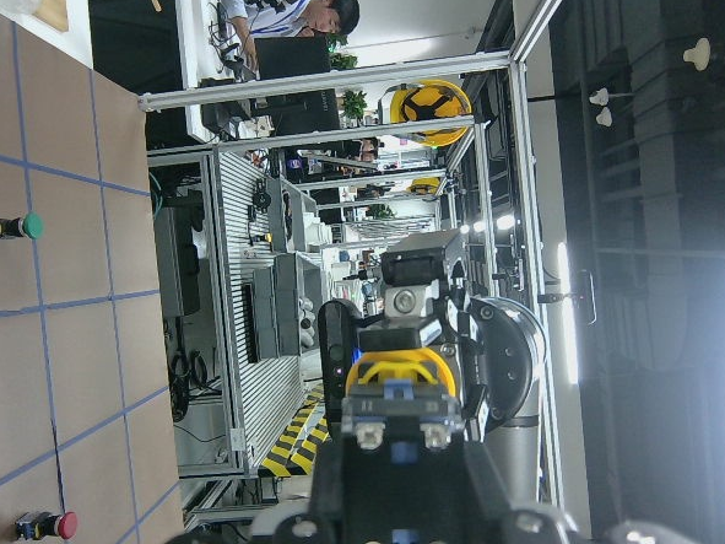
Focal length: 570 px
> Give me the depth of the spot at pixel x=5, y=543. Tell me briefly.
From the lens, the spot at pixel x=5, y=543 is about 80.8cm away.
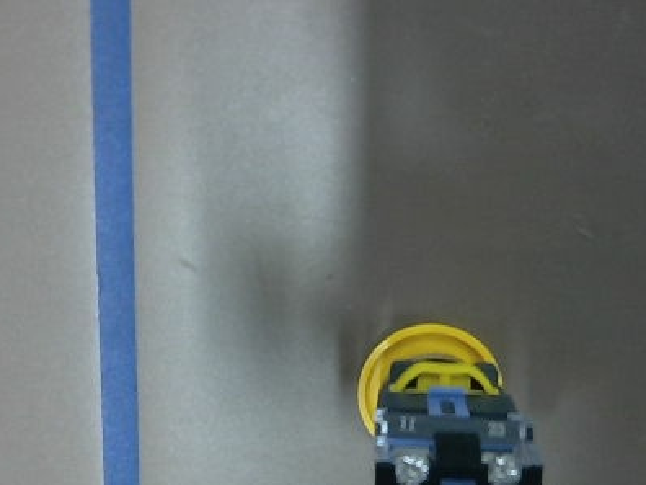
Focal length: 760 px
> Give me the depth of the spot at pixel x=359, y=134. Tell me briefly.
From the lens, the spot at pixel x=359, y=134 is about 19.5cm away.
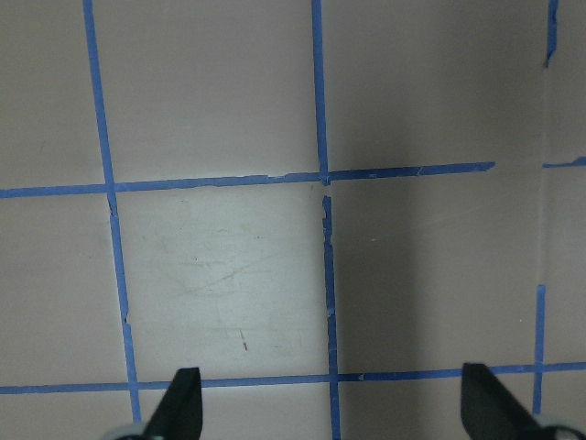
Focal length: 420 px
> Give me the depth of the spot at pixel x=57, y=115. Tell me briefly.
From the lens, the spot at pixel x=57, y=115 is about 46.6cm away.
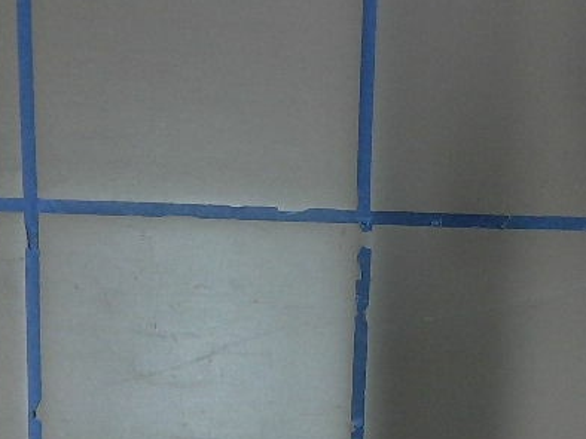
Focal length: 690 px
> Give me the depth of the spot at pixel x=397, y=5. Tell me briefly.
From the lens, the spot at pixel x=397, y=5 is about 49.4cm away.
